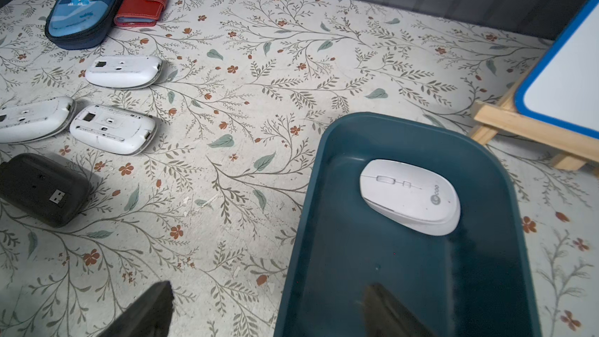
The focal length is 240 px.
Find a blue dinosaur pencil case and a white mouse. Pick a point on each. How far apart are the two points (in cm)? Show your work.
Blue dinosaur pencil case: at (79, 20), depth ≈ 38.0 cm
White mouse: at (408, 192), depth ≈ 23.1 cm
Gap in the image plane ≈ 50.2 cm
Depth gap = 38.0 − 23.1 = 14.9 cm
Straight-line distance = √(gap in the image plane² + depth gap²) = √(50.2² + 14.9²) = 52.4 cm
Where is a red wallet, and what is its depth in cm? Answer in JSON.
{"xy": [145, 1], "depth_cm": 43.1}
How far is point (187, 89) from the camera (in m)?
0.354
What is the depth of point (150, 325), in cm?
7.4
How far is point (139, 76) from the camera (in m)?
0.331
